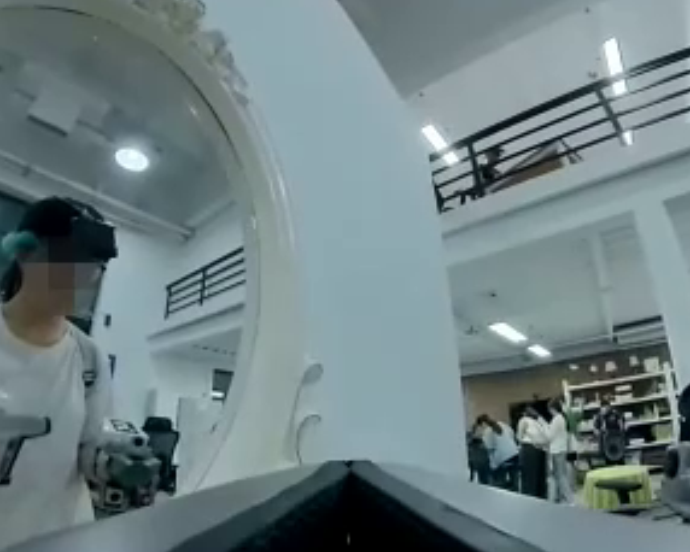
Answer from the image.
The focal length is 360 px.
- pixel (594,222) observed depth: 97.4 in
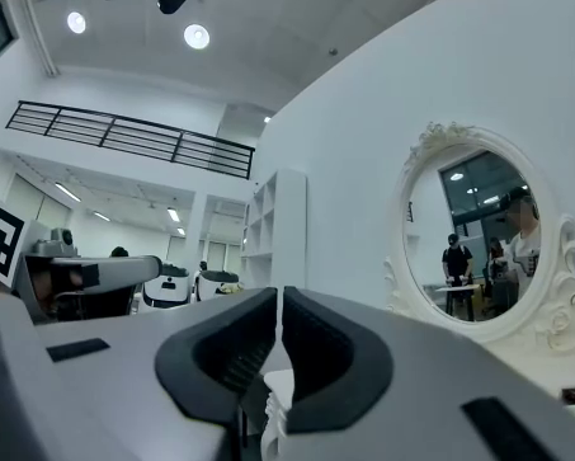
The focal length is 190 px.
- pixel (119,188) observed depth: 119.5 in
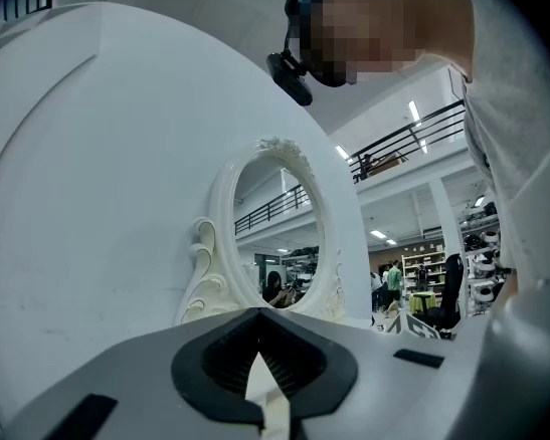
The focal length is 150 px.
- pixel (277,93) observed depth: 31.6 in
